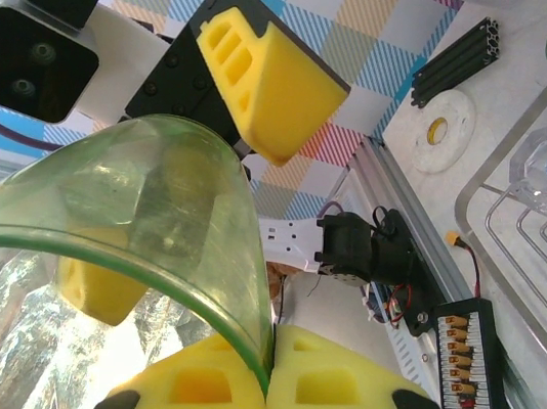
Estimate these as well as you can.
What's the range from the camera to the cup located at (140, 194)? Spell it out.
Three inches
Work out how far point (174, 211) is from the camera's viewpoint. Spell it out.
Three inches
distance camera point (305, 267)
Spell it out.
Twenty-one inches
